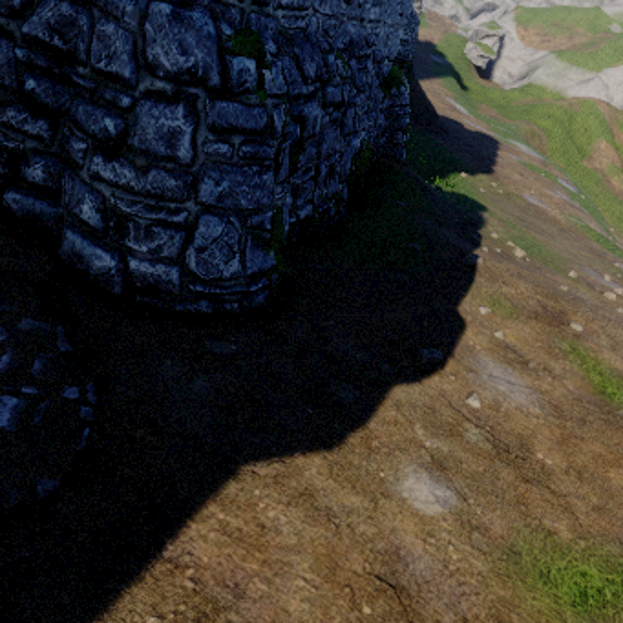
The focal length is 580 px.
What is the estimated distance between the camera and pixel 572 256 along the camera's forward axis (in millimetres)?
16928

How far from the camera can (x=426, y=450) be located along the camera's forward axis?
19.1 feet

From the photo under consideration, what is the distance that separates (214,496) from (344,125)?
742cm

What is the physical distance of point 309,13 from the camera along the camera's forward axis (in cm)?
830

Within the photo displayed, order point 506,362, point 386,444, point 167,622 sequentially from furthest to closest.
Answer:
point 506,362
point 386,444
point 167,622

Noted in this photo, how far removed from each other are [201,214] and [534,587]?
4.85 metres

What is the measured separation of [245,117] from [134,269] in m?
1.97

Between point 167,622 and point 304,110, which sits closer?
point 167,622

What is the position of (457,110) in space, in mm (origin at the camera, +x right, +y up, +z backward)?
(11075, 14790, -42852)

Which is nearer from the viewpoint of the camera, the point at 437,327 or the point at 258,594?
the point at 258,594

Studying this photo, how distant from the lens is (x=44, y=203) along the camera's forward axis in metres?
7.16

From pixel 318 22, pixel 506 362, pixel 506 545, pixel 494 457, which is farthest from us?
pixel 318 22

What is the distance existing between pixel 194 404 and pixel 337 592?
2.13 m

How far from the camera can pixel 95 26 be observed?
6.42 m

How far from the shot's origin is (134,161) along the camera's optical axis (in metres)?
6.25

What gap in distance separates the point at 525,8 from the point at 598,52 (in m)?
14.5

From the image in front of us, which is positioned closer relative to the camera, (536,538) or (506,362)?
(536,538)

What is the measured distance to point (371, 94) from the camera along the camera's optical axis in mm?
12683

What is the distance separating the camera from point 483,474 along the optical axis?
5.78 metres

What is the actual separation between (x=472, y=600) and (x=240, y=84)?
17.7 ft

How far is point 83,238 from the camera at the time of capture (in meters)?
6.58

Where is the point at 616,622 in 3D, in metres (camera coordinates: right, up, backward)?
(2.66, -2.70, -4.66)

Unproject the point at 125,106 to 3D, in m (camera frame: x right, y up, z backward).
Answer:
(-1.77, 2.00, -6.14)
